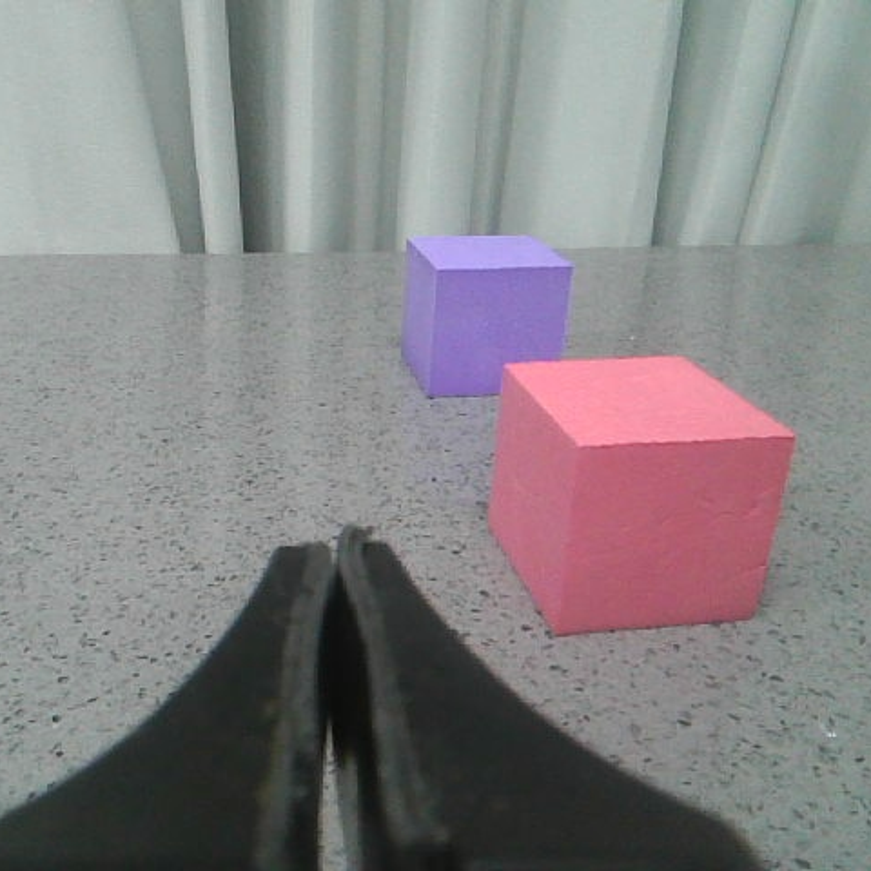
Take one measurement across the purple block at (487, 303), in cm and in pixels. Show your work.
Real size ≈ 7.7 cm
Edges: (487, 236), (487, 394)
Apparent size = 394 − 236 = 158 px
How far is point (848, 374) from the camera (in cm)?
43.2
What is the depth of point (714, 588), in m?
0.25
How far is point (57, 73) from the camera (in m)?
0.58
